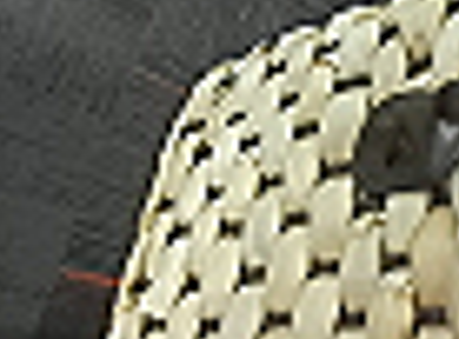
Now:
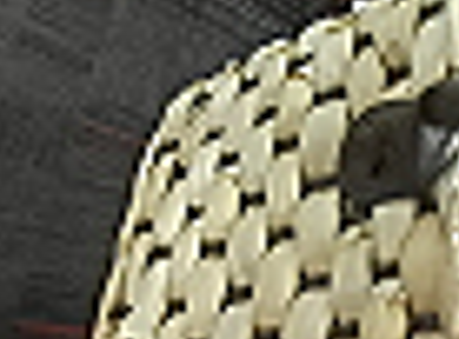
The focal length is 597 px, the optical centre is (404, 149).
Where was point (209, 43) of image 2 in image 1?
[266, 1]
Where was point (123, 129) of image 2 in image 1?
[177, 83]
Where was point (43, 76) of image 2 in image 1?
[101, 20]
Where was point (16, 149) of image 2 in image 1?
[70, 93]
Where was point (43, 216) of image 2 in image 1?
[92, 163]
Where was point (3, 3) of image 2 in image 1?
out of view
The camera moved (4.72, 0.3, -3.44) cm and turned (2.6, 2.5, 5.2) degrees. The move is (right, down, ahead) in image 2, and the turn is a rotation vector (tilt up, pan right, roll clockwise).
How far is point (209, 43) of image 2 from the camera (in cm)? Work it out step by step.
In image 1: (266, 1)
Lens distortion: small
Corrected for the turn = (266, 1) rotated by (-2.6, -2.5, -5.2) degrees = (228, 42)
Shift in x = 228 - 209 = 19 px
Pixels from centre = 228 - 404 = -176 px
Depth = (focal length × move right - pixels from centre × move ahead) / shift = (597 × 4.72 - (-176) × (-3.44)) / 19 = (2817.84 - 605.44) / 19 = 2212.4 / 19 = 116.4 cm
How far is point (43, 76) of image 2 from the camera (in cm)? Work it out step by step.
In image 1: (101, 20)
Lens distortion: small
Corrected for the turn = (101, 20) rotated by (-2.6, -2.5, -5.2) degrees = (61, 75)
Shift in x = 61 - 43 = 18 px
Pixels from centre = 61 - 404 = -343 px
Depth = (focal length × move right - pixels from centre × move ahead) / shift = (597 × 4.72 - (-343) × (-3.44)) / 18 = (2817.84 - 1179.92) / 18 = 1637.92 / 18 = 91.0 cm
